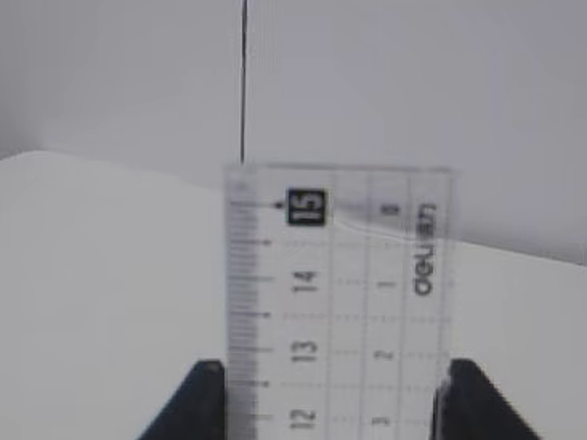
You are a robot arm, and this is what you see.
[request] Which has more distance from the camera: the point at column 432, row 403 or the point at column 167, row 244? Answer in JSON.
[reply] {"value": "point at column 167, row 244"}
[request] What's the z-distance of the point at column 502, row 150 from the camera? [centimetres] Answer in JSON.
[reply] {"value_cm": 82.3}
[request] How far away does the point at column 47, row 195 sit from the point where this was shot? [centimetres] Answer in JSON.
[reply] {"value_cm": 91.2}
